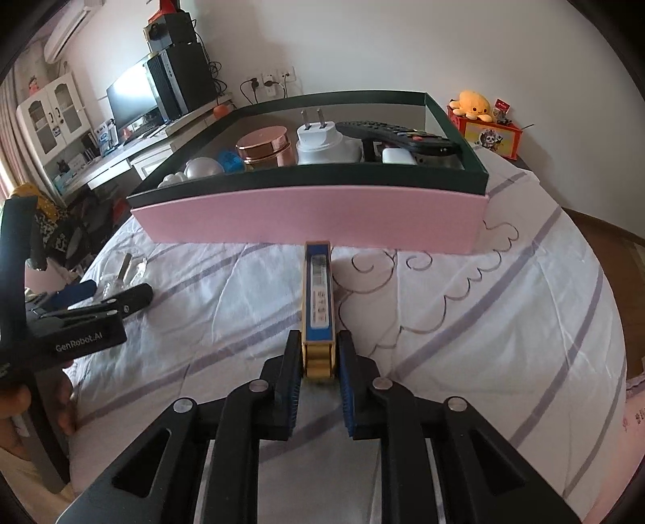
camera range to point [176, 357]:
12.6cm
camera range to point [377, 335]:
11.7cm
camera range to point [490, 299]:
11.4cm
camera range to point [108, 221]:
122.3cm
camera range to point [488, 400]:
8.2cm
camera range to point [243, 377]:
11.4cm
